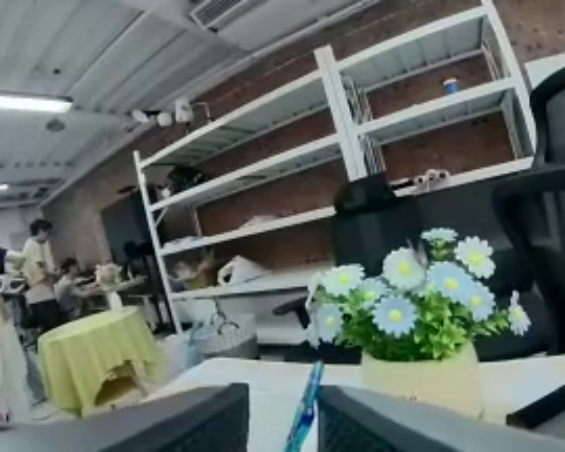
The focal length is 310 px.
Would pixel column 101, row 93 be more than 600 centimeters from the camera in this shot? Write 1 for yes and 0 for no.
Answer:
0
Would pixel column 421, row 36 be more than 300 centimeters from the camera in this shot? Write 1 for yes and 0 for no.
Answer:
0
Would pixel column 185, row 160 be more than 700 centimeters from the camera in this shot? Write 1 for yes and 0 for no.
Answer:
0
Would pixel column 312, row 183 be more than 100 centimeters from the camera in this shot? Write 1 for yes and 0 for no.
Answer:
1
Would pixel column 68, row 377 be more than 200 centimeters from the camera in this shot? Write 1 for yes and 0 for no.
Answer:
0
Would pixel column 327, row 78 be more than 100 centimeters from the camera in this shot? Write 1 for yes and 0 for no.
Answer:
1
